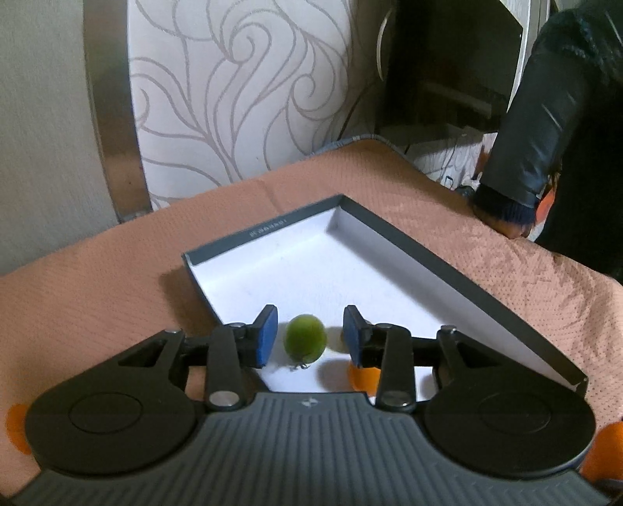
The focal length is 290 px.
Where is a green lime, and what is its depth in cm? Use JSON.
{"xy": [305, 339], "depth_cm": 17.1}
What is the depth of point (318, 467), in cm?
4.0
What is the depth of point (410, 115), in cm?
57.5
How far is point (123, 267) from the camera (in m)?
0.250
